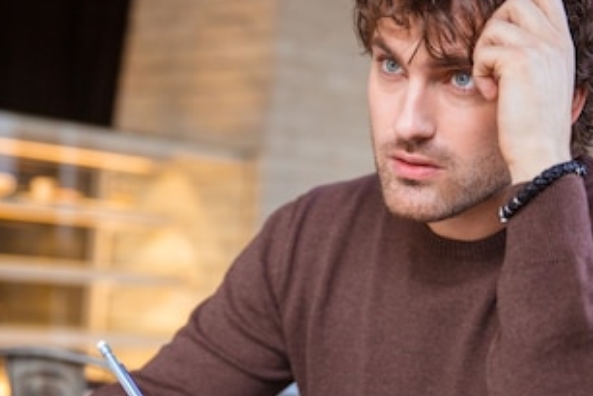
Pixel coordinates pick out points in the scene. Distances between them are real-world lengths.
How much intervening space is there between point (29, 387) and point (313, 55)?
4.18 meters

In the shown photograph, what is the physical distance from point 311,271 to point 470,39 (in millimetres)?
371

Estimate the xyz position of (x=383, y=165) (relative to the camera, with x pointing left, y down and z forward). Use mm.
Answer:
(-95, -36, 1644)

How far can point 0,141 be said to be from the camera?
567cm

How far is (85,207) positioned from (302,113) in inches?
52.1

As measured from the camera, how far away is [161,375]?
1810 mm

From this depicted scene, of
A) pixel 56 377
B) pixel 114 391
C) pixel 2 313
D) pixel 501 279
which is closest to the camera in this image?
pixel 501 279

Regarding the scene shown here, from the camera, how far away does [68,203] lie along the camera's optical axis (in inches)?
240

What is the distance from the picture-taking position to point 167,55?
7395 millimetres

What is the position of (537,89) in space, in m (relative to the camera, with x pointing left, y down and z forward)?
(-0.25, -0.11, 1.54)

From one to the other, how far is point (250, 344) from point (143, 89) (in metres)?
5.74

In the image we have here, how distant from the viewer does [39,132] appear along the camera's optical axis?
5.88 metres

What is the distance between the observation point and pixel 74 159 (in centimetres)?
608

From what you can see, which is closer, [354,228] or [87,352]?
[354,228]

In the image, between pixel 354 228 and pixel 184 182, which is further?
pixel 184 182

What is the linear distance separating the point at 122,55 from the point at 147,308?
1.52 m

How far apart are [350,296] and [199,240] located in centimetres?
510

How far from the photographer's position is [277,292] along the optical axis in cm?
185

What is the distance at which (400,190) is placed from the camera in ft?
5.32

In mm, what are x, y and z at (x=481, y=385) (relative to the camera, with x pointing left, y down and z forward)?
(-200, 203, 1623)

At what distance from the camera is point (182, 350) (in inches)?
72.2

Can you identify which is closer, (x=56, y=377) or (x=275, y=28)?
(x=56, y=377)

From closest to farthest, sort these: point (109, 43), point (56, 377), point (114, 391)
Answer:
point (114, 391)
point (56, 377)
point (109, 43)
